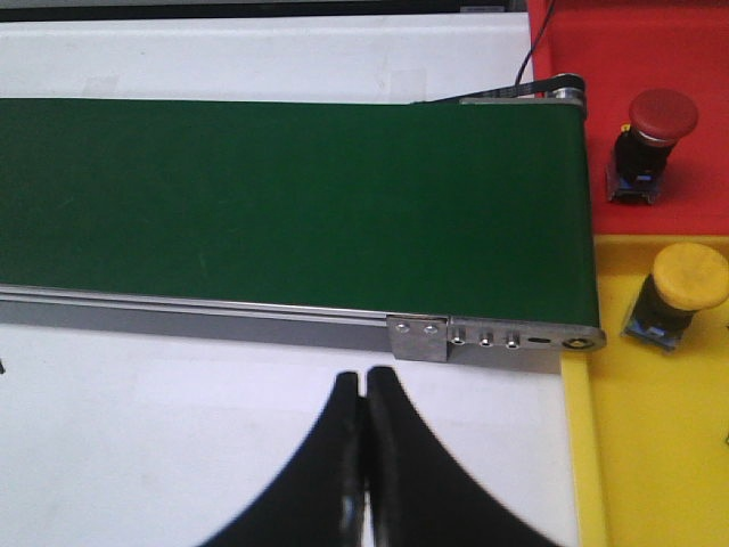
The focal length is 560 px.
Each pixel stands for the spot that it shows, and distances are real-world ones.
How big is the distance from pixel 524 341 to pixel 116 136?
0.991 ft

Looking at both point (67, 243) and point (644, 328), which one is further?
point (67, 243)

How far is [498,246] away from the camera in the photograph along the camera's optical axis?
321 mm

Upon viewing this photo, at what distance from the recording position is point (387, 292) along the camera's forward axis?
1.035 ft

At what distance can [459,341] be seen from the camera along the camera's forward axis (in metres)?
0.311

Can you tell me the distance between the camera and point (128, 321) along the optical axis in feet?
1.336

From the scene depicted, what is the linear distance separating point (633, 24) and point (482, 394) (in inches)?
13.58

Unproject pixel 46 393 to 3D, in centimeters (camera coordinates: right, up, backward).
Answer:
(-21.6, -9.1, -38.8)

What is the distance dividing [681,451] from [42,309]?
0.438m

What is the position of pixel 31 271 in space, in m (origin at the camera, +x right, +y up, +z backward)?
(-0.202, -0.007, -0.348)

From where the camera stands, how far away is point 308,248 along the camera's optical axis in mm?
335

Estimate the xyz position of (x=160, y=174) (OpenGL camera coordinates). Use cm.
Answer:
(-13.3, 5.7, -37.3)

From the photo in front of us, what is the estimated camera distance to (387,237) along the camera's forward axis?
33.2cm

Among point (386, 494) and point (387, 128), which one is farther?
point (387, 128)

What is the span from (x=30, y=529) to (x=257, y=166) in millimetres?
266

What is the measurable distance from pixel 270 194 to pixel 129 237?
0.092 m

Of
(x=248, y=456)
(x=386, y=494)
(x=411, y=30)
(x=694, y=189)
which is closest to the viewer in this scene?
(x=386, y=494)

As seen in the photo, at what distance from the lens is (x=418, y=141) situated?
0.362m

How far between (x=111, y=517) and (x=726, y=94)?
52.5 centimetres

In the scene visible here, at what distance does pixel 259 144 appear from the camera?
1.234 feet

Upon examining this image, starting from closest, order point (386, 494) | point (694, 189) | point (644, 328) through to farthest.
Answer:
1. point (386, 494)
2. point (644, 328)
3. point (694, 189)

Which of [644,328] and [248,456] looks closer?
[644,328]

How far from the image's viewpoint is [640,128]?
0.338m
